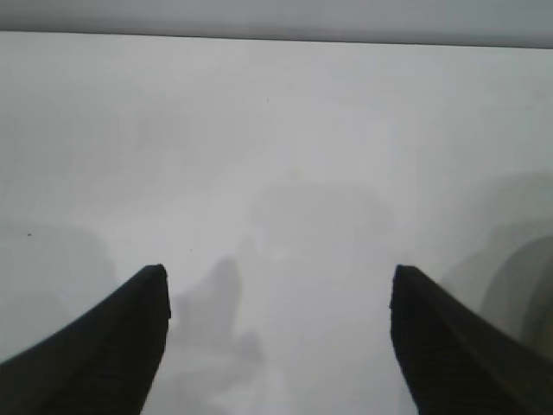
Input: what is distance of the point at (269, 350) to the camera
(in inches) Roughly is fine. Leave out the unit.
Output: 10
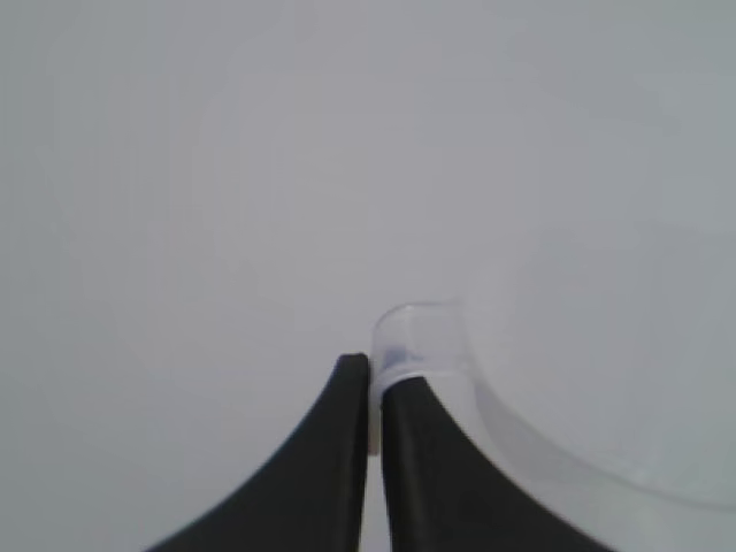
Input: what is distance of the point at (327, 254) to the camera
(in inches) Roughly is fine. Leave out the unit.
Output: 12
